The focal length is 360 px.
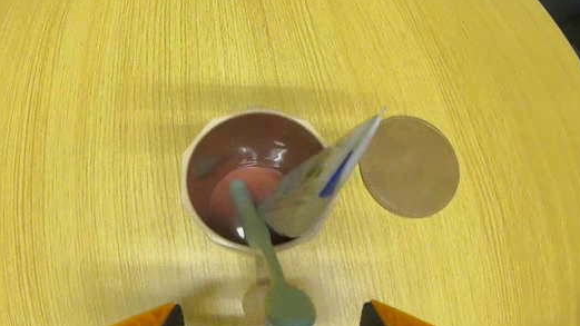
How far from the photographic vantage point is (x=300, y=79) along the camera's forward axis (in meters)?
0.380

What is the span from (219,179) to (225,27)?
22.9 cm

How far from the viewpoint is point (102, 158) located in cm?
32.1

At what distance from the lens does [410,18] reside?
444 mm

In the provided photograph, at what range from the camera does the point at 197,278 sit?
11.74 inches

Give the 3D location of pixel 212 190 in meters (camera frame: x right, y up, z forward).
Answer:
(-0.064, -0.026, 0.284)

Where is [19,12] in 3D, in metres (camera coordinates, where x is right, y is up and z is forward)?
(-0.393, 0.255, 0.364)

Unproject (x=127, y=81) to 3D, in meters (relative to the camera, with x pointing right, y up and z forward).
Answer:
(-0.177, 0.102, 0.352)

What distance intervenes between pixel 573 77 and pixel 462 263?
480mm

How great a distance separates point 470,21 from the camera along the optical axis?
18.48 inches

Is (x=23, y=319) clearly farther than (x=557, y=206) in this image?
No

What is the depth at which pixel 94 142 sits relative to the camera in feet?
1.065

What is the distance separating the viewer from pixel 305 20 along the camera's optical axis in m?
0.411

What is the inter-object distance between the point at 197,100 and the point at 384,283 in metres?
0.282

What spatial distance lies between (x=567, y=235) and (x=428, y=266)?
0.246 meters

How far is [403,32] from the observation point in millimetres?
431

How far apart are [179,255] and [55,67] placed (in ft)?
0.960

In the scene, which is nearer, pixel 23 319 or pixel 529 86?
pixel 23 319

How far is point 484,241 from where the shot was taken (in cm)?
35.2

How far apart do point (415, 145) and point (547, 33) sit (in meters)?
0.467

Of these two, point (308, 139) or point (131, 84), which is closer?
point (308, 139)
